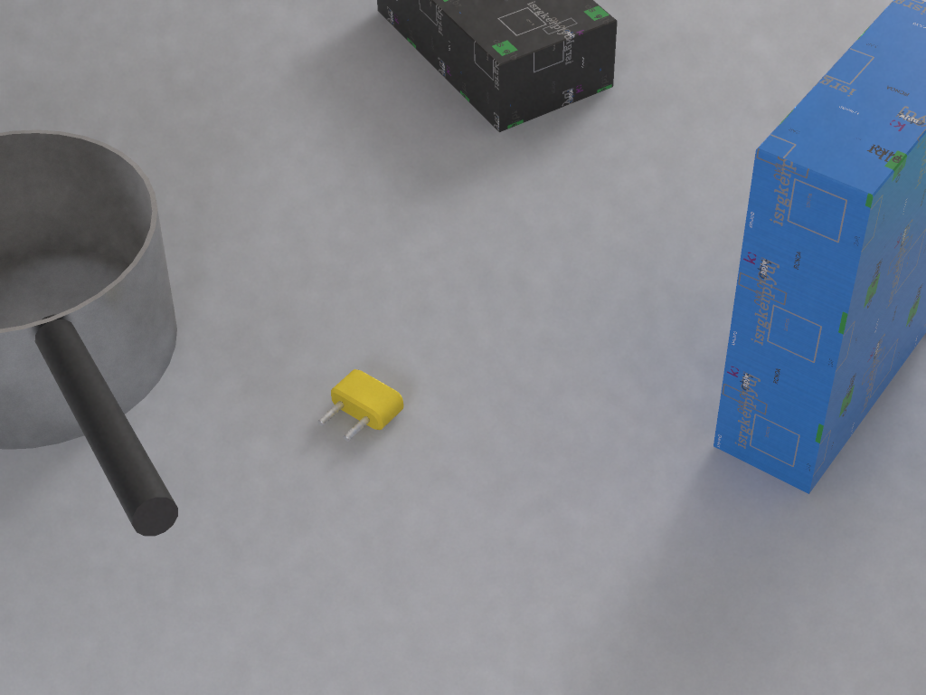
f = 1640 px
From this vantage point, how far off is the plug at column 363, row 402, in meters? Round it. 0.92 m or so.
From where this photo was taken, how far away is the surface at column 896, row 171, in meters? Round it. Estimated at 0.75 m.
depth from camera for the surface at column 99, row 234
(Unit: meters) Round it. It's roughly 1.02 m from the lens.
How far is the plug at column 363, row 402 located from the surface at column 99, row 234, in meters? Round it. approx 0.22 m
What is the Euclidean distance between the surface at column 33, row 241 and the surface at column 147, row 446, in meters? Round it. Roughly 0.18 m.
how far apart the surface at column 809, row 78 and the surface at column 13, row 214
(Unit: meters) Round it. It's about 0.55 m.
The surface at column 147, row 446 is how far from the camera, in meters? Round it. 0.92 m.
